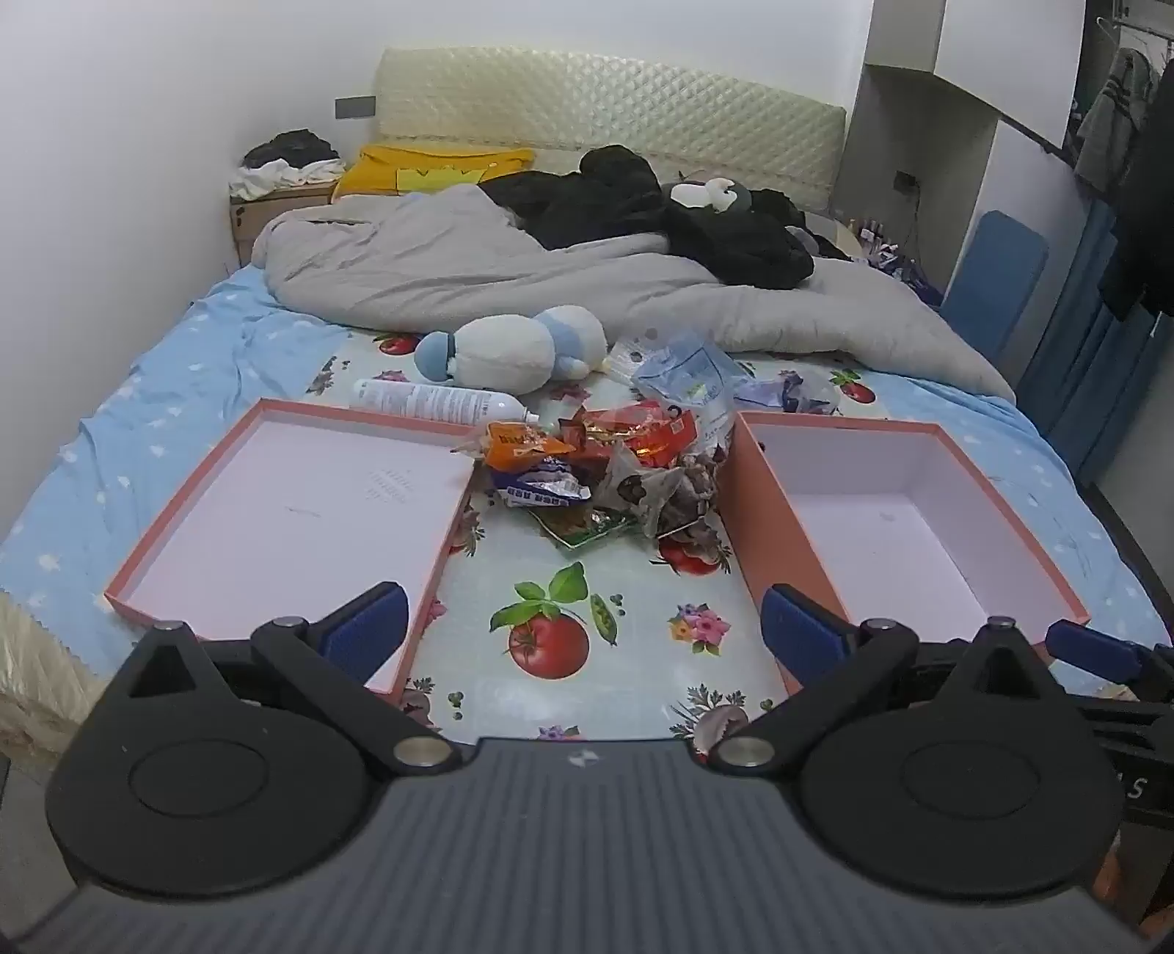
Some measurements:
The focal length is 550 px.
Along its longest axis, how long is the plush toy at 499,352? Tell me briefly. Best guess, 261 millimetres.
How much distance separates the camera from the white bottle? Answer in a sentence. Its depth is about 632 millimetres.
